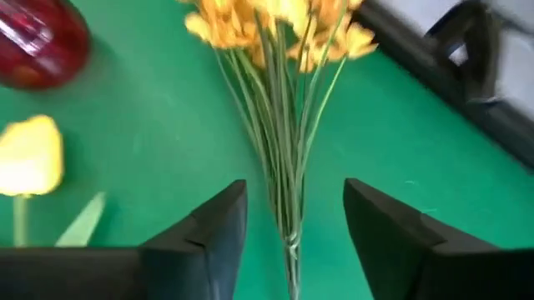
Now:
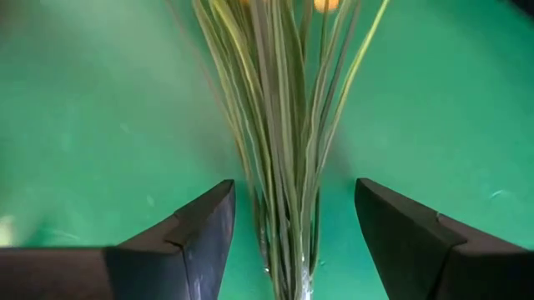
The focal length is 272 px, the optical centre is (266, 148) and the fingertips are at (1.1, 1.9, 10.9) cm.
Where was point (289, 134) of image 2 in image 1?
[289, 138]
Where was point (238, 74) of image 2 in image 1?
[259, 105]
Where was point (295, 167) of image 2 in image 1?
[291, 159]
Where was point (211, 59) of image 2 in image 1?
[242, 96]
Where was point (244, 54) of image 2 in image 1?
[264, 95]
